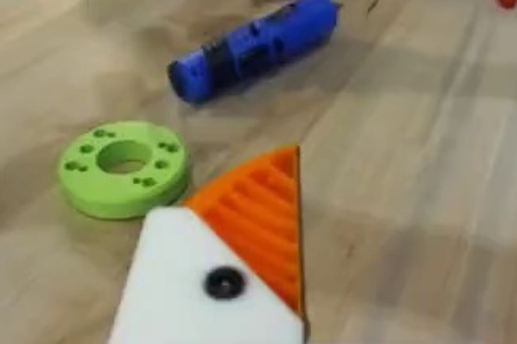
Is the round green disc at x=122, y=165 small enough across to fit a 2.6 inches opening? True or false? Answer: False
